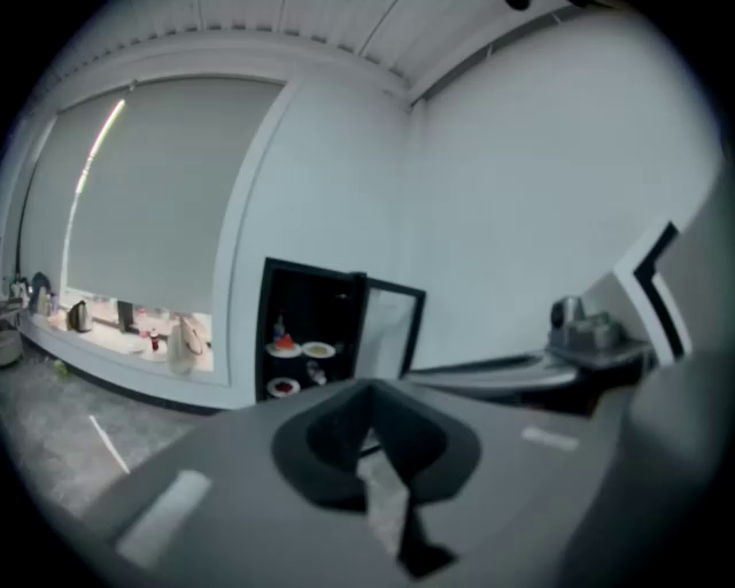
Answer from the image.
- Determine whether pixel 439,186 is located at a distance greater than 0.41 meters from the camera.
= Yes
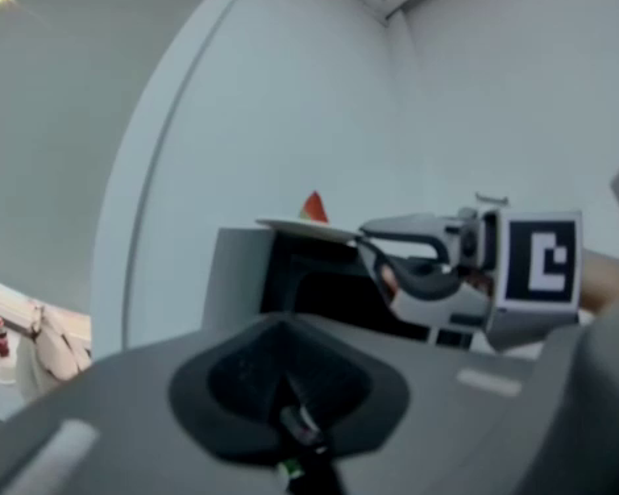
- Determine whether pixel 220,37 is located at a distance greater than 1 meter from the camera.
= No
